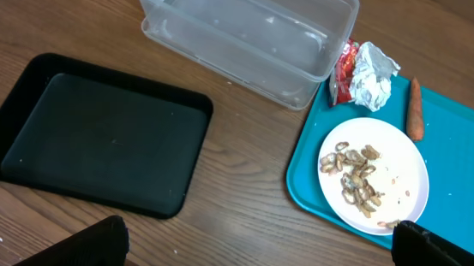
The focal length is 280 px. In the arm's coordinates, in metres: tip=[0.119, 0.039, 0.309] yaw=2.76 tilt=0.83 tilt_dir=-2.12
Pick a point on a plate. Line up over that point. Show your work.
Plate: pixel (399, 179)
Spot straight below the gripper: (218, 234)
Offset right in the image: about 0.284 m
Offset up in the image: about 0.088 m
Image right, in the arm's axes = (cos(yaw), sin(yaw)) = (cos(2.76), sin(2.76)) = (-0.928, 0.372)
Image up, in the arm's axes = (-sin(yaw), cos(yaw)) = (-0.372, -0.928)
Move = offset right * image right + offset up * image up = 0.284 * (-0.928, 0.372) + 0.088 * (-0.372, -0.928) = (-0.296, 0.024) m
Goal = tip + move = (0.119, 0.039) + (-0.296, 0.024) = (-0.177, 0.063) m
Length of the move = sqrt((-0.296)^2 + 0.024^2) = 0.297 m
Already lined up (within 0.02 m)? 0.297 >= 0.02, so no
